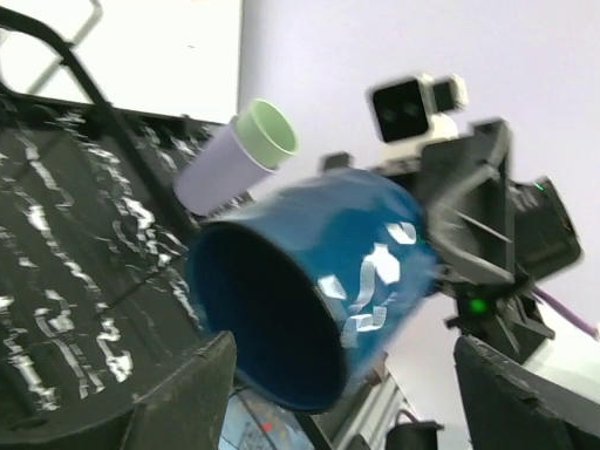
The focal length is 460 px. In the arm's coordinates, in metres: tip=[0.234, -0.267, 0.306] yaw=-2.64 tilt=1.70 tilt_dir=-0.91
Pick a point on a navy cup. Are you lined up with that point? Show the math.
Navy cup: at (315, 270)
Spot straight below the gripper: left of the image
Error right in the image ≈ -0.020 m (as if seen from straight overhead; perspective puts the point's pixel right of the landing spot)
Error up in the image ≈ 0.018 m
Image right, in the arm's axes = (cos(yaw), sin(yaw)) = (cos(-2.64), sin(-2.64)) = (-0.877, -0.481)
Image up, in the arm's axes = (-sin(yaw), cos(yaw)) = (0.481, -0.877)
Move = error right × image right + error up × image up = -0.020 × (-0.877, -0.481) + 0.018 × (0.481, -0.877) = (0.026, -0.006) m
Goal = tip + move = (0.234, -0.267) + (0.026, -0.006) = (0.260, -0.273) m
Distance to move = √(0.026² + (-0.006)²) = 0.027 m
Lined up (within 0.02 m)? 0.027 ≥ 0.02, so no
